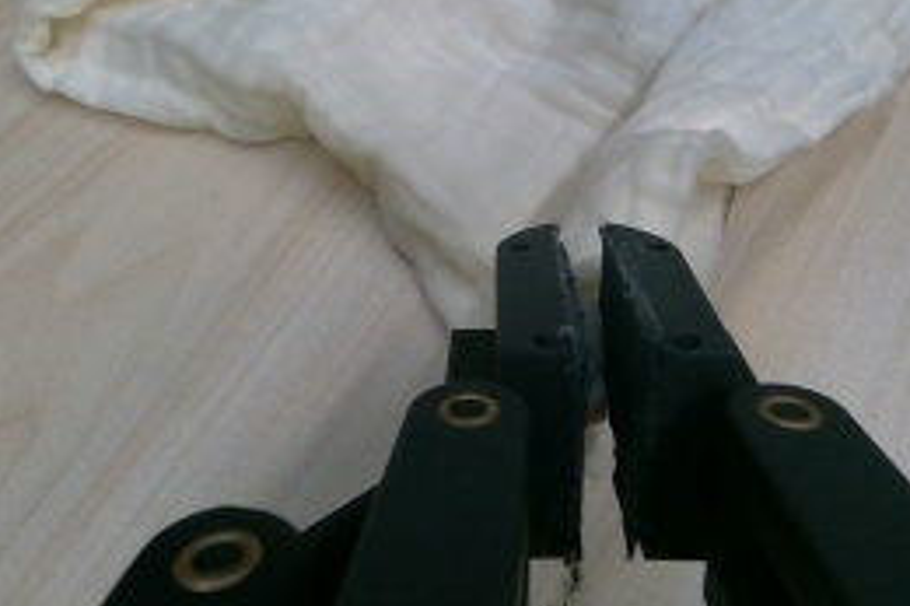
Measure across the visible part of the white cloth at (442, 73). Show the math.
Real size ≈ 19.7 cm
Edge pixels: (33, 73), (897, 73)
Size in the image = 897 - 33 = 864 px
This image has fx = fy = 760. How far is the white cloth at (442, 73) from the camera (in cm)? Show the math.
Distance from the camera = focal length × real size / size in the image = 760 × 19.7 / 864 = 17.3 cm
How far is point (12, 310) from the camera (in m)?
0.149
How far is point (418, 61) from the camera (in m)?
0.177
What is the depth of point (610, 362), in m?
0.091
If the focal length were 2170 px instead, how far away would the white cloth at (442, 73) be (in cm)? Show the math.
Distance from the camera = focal length × real size / size in the image = 2170 × 19.7 / 864 = 49.5 cm
